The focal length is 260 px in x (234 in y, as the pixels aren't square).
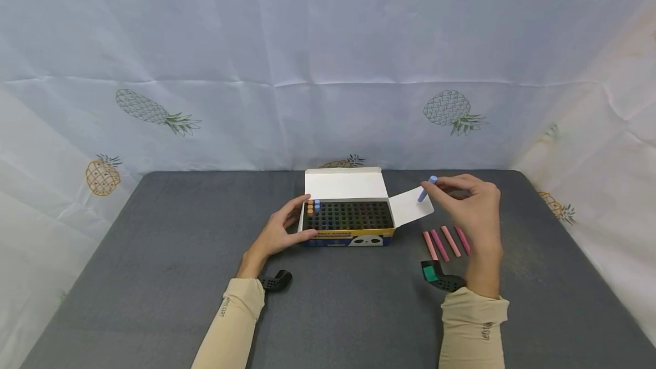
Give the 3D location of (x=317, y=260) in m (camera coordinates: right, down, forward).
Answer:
(-0.022, 0.170, 0.519)

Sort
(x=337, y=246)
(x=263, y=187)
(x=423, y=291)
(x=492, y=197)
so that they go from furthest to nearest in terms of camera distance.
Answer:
(x=263, y=187) → (x=337, y=246) → (x=423, y=291) → (x=492, y=197)

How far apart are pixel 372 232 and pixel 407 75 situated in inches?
12.92

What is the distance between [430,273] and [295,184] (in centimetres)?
38.3

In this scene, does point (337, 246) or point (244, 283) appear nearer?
point (244, 283)

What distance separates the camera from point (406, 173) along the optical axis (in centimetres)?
68.7

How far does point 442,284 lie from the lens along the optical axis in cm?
37.6

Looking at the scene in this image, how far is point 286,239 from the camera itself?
0.477m

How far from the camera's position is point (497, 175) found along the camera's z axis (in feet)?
2.287

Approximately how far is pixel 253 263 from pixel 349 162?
1.140 ft

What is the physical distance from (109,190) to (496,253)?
86.2 centimetres

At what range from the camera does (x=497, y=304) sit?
343 millimetres

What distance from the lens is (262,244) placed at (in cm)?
47.7

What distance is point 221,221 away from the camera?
1.863 feet

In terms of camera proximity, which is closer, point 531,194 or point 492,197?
point 492,197

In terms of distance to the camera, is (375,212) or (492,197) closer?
(492,197)

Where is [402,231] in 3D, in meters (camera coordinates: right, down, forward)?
(0.161, 0.113, 0.563)

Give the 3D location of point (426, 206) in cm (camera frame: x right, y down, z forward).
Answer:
(17.7, 4.5, 46.9)

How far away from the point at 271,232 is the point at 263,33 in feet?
1.229

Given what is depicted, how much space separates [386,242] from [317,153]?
274 millimetres

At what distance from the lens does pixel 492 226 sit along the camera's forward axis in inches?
14.12

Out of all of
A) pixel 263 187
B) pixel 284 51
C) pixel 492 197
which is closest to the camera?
pixel 492 197

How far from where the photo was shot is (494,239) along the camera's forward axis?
0.357m
